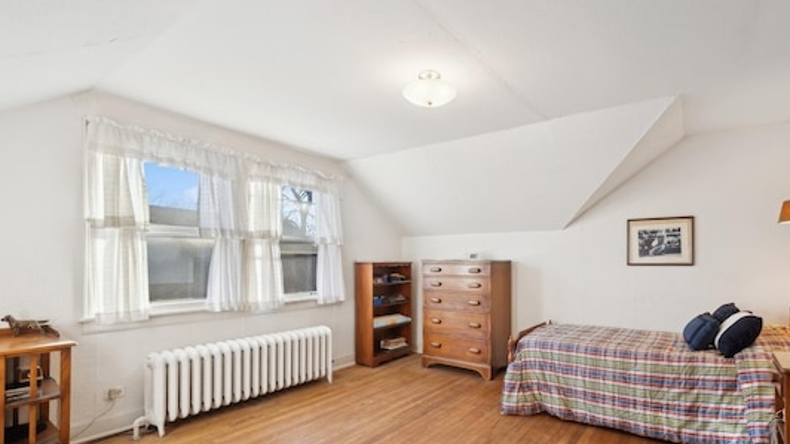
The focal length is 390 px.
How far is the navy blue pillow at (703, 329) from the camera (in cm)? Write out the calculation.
Edges: (703, 312), (703, 350)
Real size ≈ 27.8 cm
Size in pixels = 350 − 312 = 38 px
Depth = focal length × real size ÷ size in pixels = 390 × 27.8 ÷ 38 = 285.3 cm
